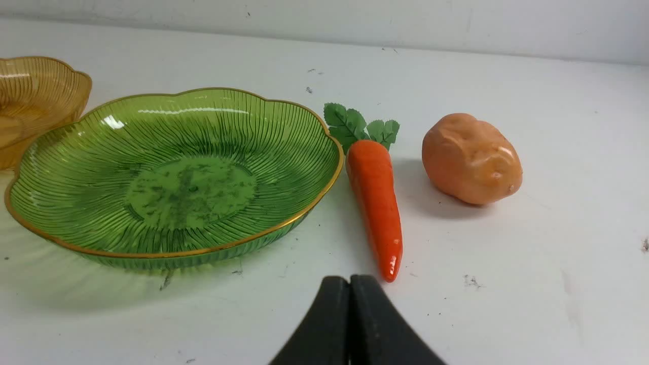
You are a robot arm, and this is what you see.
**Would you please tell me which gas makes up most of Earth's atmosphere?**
Nitrogen makes up most of Earth's atmosphere.

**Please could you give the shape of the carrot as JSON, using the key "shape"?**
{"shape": "long and tapered"}

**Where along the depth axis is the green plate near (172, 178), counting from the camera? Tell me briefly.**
0.407 m from the camera.

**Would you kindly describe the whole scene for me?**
A white tabletop holds a green ribbed dish with a gold rim, and part of an amber dish shows at the left edge. To the right of the green dish are a toy-like carrot with green leaves and a lumpy, orange-brown object. The dark tip of a gripper is visible at the bottom.

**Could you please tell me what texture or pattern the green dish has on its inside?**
Fine ridges radiating outward

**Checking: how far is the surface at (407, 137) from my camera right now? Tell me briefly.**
The surface at (407, 137) sits about 0.492 m away.

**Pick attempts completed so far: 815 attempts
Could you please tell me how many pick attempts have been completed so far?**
815 attempts

